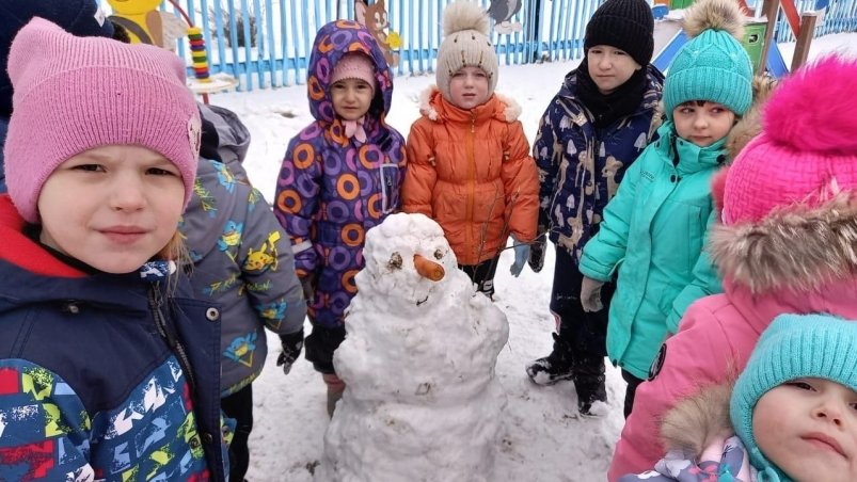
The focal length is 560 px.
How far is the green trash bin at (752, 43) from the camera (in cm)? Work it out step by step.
Edge pixels: (758, 20), (754, 74)
Actual size ~ 30.1 cm
Size in the image = sqrt((758 - 754)**2 + (74 - 20)**2) = 54 px
Distance from the camera = focal length * actual size / size in the image = 560 * 30.1 / 54 = 312.1 cm
